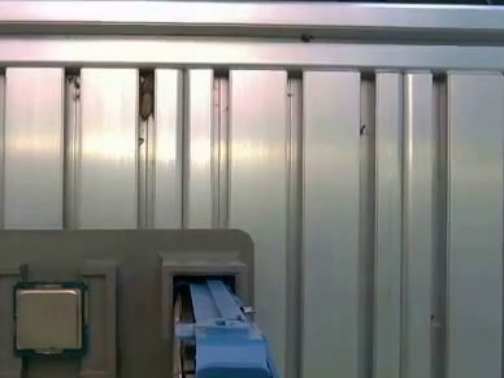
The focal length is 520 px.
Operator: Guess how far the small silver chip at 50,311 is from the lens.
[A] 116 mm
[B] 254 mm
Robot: B
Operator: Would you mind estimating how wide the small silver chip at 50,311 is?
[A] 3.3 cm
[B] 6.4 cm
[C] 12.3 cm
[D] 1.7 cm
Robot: A
